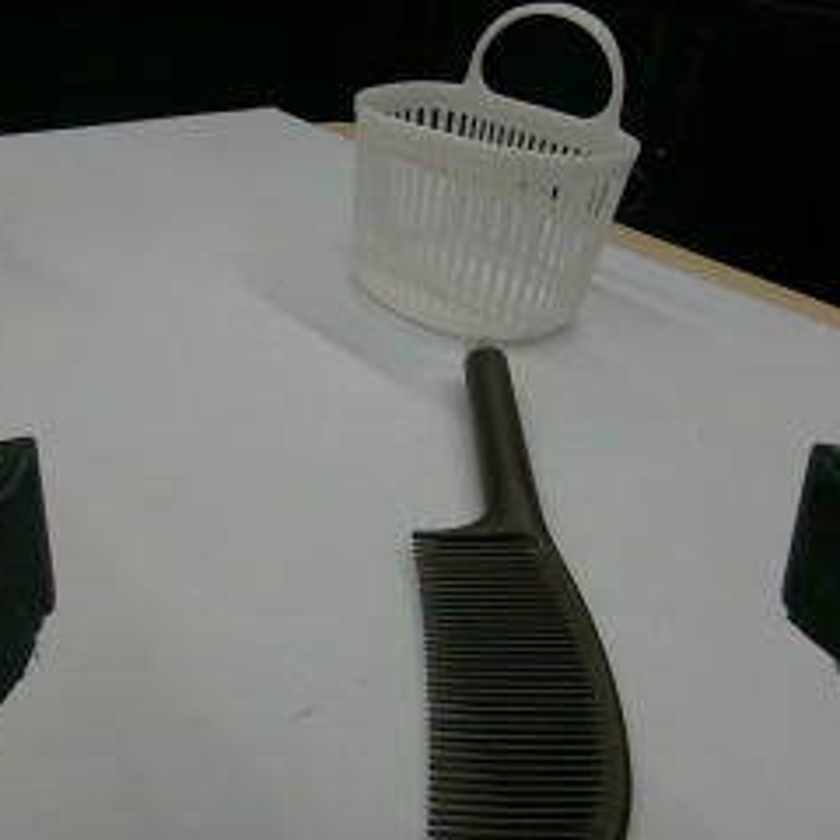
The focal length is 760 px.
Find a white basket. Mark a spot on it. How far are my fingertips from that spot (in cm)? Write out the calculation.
Where the fingertips would meet: pixel (412, 463), depth ≈ 11.2 cm
White basket: pixel (491, 176), depth ≈ 32.1 cm
Ahead = object depth - fingertip depth = 32.1 - 11.2 = 20.9 cm
Right of the fingertips ≈ 5.0 cm
Down from the fingertips ≈ -10.9 cm
Straight-line distance = sqrt(ahead^2 + right^2 + down^2) = sqrt(20.9^2 + 5.0^2 + (-10.9)^2) = 24.1 cm
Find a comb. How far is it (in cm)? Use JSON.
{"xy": [530, 764], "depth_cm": 18.5}
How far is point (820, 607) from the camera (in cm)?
8.3
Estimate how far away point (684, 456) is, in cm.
31.0
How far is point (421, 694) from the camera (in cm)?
20.8
